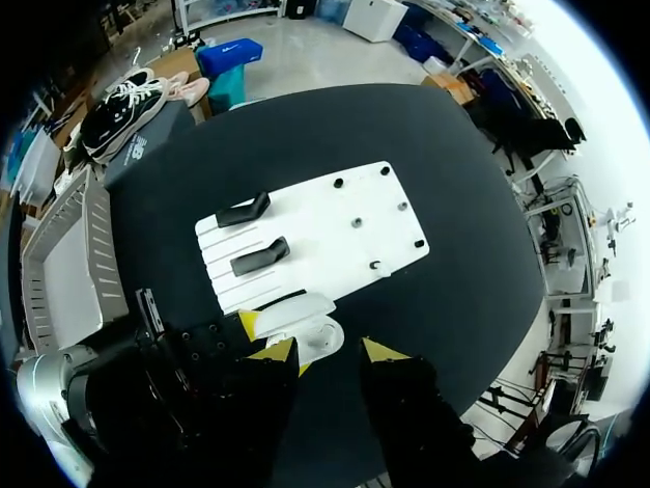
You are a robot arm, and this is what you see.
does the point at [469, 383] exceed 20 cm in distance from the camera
Yes

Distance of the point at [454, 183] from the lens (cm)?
35.7 cm

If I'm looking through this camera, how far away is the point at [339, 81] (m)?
1.360 m

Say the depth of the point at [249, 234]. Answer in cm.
26.1 cm

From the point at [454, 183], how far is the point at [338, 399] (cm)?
41.9 cm

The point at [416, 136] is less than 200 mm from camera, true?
No

